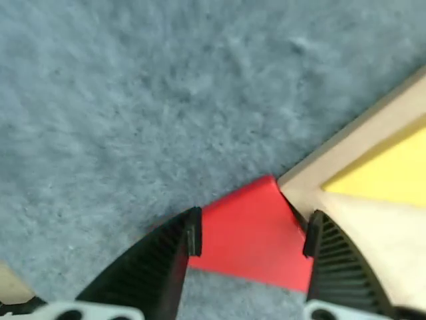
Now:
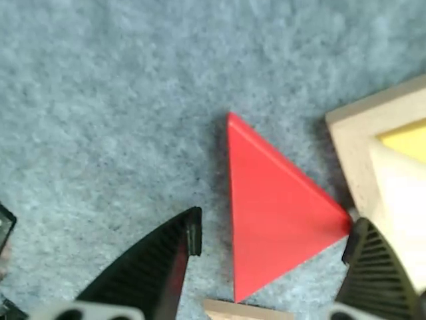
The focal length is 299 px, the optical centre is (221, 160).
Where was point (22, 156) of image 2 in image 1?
[61, 264]
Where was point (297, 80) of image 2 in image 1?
[244, 160]
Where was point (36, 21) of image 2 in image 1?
[60, 166]
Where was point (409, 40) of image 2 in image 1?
[312, 114]
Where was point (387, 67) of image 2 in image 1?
[305, 135]
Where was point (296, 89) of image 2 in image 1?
[246, 166]
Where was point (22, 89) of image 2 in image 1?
[56, 213]
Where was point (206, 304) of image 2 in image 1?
out of view
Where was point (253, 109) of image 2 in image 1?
[220, 188]
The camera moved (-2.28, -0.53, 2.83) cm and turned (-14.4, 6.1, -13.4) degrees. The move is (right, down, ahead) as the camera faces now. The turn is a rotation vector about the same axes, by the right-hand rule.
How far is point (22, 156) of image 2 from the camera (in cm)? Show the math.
Same point in image 1: (61, 264)
Lens distortion: small
Corrected for the turn = (61, 264) rotated by (14.4, -6.1, 13.4) degrees = (13, 146)
Disparity in y = 146 - 156 = -10 px
Pixels from centre = 146 - 160 = -14 px
Depth = (focal length * move down - pixels from centre * move ahead) / disparity = (299 * (-0.53) - (-14) * 2.83) / (-10) = (-158.47 - (-39.62)) / (-10) = -118.85 / (-10) = 11.9 cm
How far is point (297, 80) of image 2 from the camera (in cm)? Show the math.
Same point in image 1: (244, 160)
Lens distortion: small
Corrected for the turn = (244, 160) rotated by (14.4, -6.1, 13.4) degrees = (221, 86)
Disparity in x = 221 - 297 = -76 px
Pixels from centre = 221 - 221 = 0 px
Depth = (focal length * move right - pixels from centre * move ahead) / disparity = (299 * (-2.28) - 0 * 2.83) / (-76) = (-681.72 - 0) / (-76) = -681.72 / (-76) = 9.0 cm
